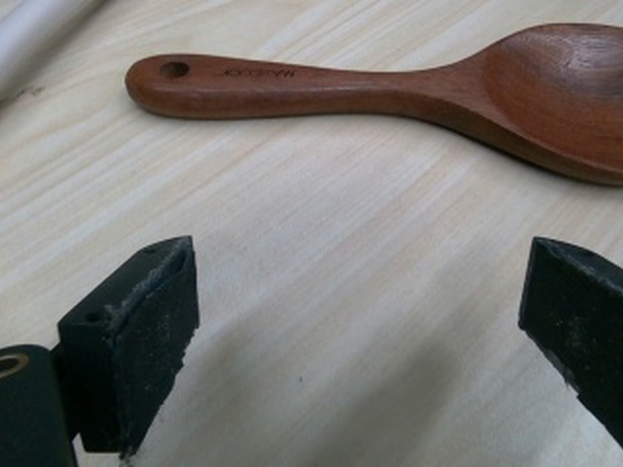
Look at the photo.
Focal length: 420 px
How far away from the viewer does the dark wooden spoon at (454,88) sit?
15.0 cm

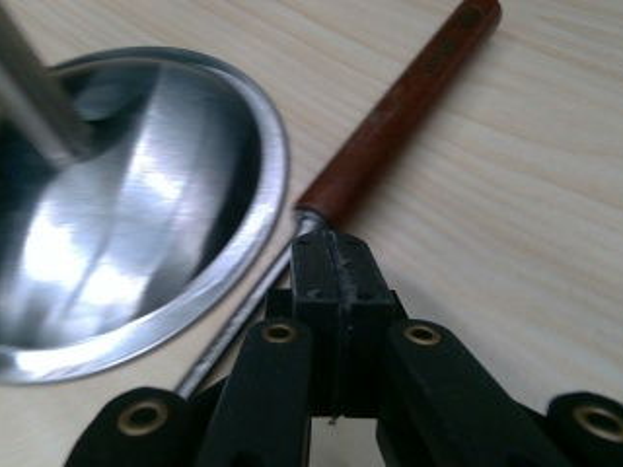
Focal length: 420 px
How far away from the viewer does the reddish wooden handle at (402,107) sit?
15.1 cm

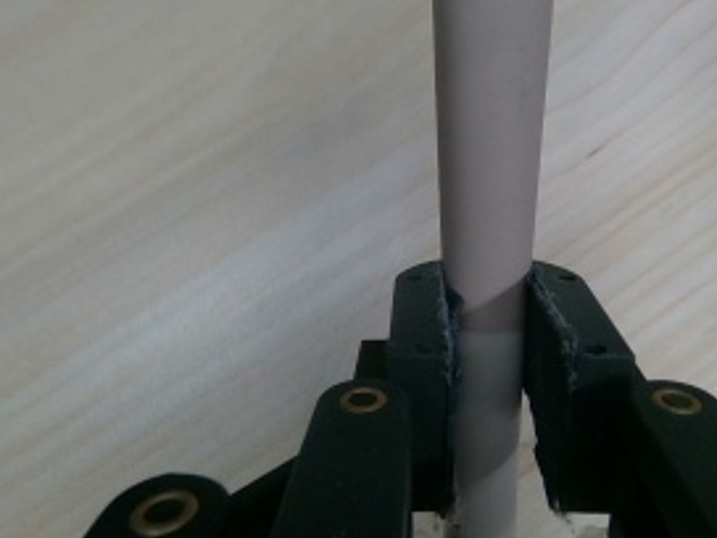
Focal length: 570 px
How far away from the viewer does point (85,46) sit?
19.3 cm

